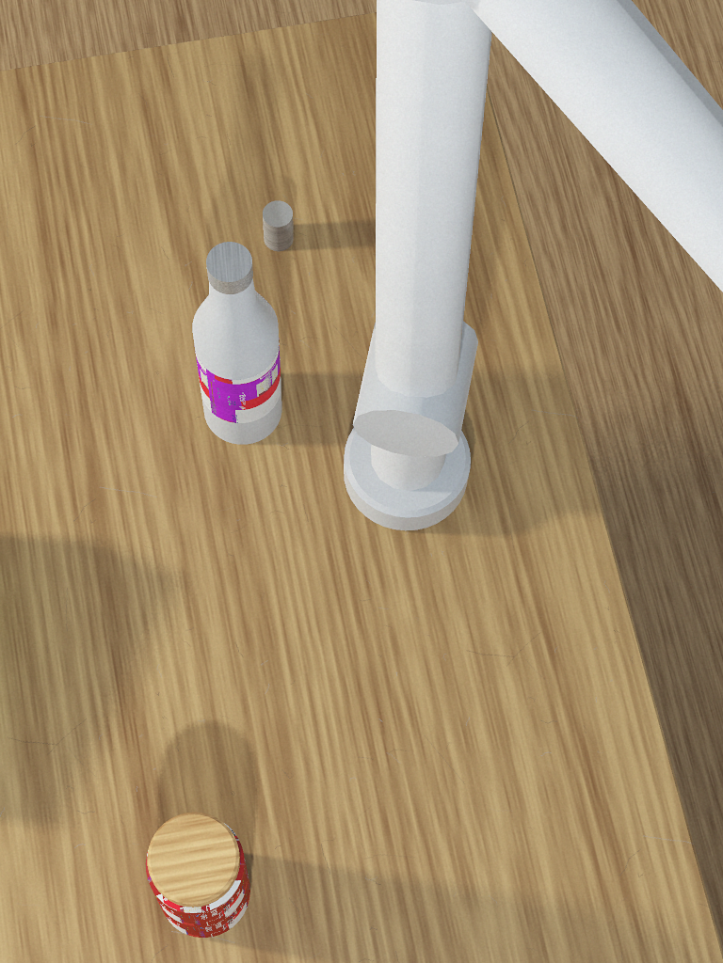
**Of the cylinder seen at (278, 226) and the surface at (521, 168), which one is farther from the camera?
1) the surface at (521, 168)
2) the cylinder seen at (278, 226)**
1

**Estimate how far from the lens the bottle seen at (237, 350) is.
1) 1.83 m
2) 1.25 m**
2

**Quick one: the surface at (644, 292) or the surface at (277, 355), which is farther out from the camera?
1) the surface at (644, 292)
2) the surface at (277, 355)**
1

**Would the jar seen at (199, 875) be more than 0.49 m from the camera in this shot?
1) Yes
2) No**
1

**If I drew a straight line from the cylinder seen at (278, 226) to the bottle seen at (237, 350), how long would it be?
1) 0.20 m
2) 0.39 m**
1

